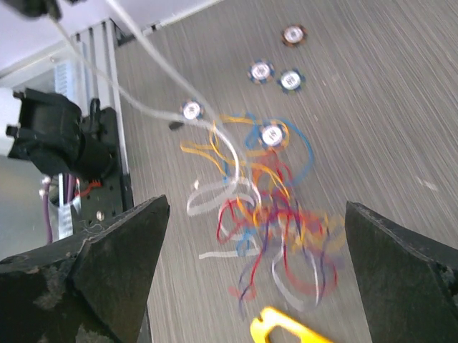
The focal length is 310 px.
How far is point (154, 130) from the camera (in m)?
0.485
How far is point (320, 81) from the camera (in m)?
0.437
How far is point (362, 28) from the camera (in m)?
0.449
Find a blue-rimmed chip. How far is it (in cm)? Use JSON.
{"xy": [262, 71], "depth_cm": 46.6}
